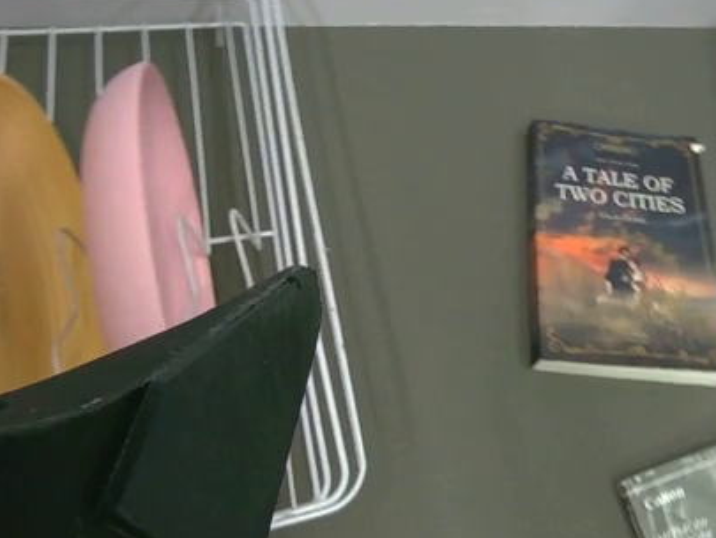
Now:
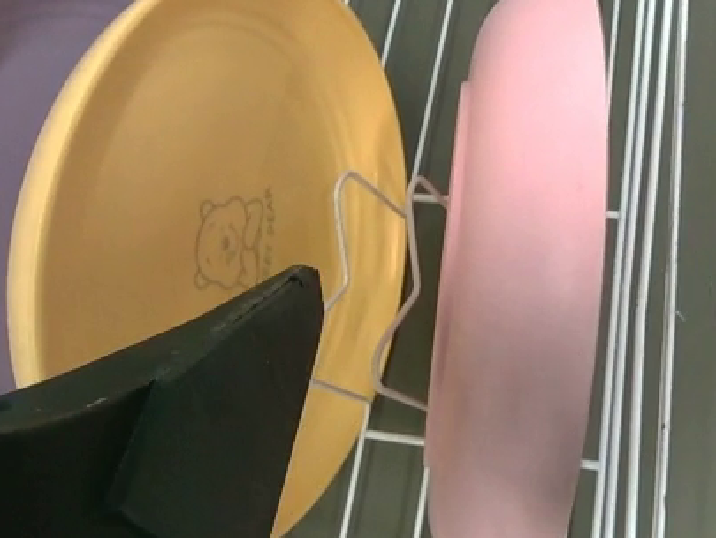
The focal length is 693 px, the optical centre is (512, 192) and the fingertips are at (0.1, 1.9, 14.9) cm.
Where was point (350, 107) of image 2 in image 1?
[40, 181]
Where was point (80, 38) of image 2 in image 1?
out of view
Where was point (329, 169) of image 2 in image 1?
[31, 230]
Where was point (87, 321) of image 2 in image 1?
out of view
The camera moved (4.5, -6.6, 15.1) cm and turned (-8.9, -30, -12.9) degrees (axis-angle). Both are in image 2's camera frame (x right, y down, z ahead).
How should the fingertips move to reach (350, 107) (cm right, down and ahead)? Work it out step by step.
In image 1: (40, 181)
Lens distortion: small
With the camera's turn undone = (40, 181) rotated by (8.9, 30, 12.9) degrees = (477, 29)
Disparity in x = 477 - 350 = 127 px
Pixels from centre = 477 - 512 = -35 px
Depth = (focal length * move right - pixels from centre * move ahead) / disparity = (693 * 4.5 - (-35) * 15.1) / 127 = (3118.5 - (-528.5)) / 127 = 3647 / 127 = 28.7 cm
Right of the camera = (x - centre x) * depth / focal length = (350 - 512) * 28.7 / 693 = -6.7 cm
Down from the camera = (y - centre y) * depth / focal length = (107 - 192) * 28.7 / 693 = -3.5 cm
From the fingertips = (right, down, depth) - fingertips = (-6.7, -3.5, 28.7) - (0.1, 1.9, 14.9) = (-6.8, -5.4, 13.8) cm
Between the fingers? no
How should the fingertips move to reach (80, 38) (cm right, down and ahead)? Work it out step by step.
In image 1: out of view, so can't triangulate
Depth: about 23.4 cm
Right of the camera: about -14.8 cm
Down from the camera: about -5.3 cm
From the fingertips = (right, down, depth) - fingertips = (-14.8, -5.3, 23.4) - (0.1, 1.9, 14.9) = (-14.9, -7.2, 8.5) cm
Between the fingers? no
